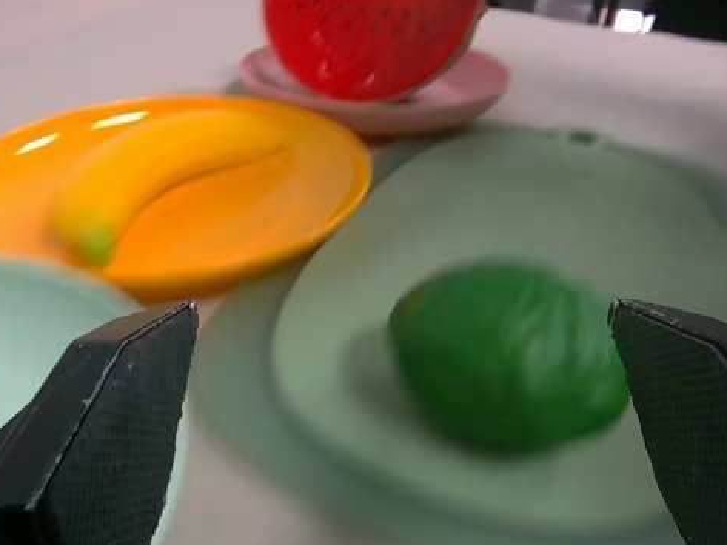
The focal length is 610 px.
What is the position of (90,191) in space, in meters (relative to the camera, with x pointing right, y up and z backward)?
(-0.122, 0.036, -0.268)

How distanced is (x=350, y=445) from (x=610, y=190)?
227 millimetres

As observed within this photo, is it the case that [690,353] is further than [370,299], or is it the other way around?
[370,299]

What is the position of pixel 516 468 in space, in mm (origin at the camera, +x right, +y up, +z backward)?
(44, -56, -173)

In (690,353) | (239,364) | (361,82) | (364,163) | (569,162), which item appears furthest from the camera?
(361,82)

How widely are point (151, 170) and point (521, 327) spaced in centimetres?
21.4

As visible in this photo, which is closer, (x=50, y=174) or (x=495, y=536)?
(x=495, y=536)

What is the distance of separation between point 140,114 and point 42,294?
0.181 m

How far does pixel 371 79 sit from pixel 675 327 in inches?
13.88

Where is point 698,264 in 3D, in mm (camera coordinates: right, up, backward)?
(150, 4, -272)

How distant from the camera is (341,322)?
0.729 feet

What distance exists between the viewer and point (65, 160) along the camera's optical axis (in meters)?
0.320

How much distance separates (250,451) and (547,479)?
0.280 feet

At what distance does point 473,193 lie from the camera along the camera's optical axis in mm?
319

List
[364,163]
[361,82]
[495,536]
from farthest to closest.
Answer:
[361,82]
[364,163]
[495,536]

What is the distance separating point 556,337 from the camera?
15.8 centimetres

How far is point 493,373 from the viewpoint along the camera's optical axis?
6.20 inches

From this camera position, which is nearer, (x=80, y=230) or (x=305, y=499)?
(x=305, y=499)

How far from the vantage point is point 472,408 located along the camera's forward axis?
0.536 ft

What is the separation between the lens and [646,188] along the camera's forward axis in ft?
1.101

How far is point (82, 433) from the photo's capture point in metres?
0.063

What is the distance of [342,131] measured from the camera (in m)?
0.331

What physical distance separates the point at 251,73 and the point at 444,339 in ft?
1.064
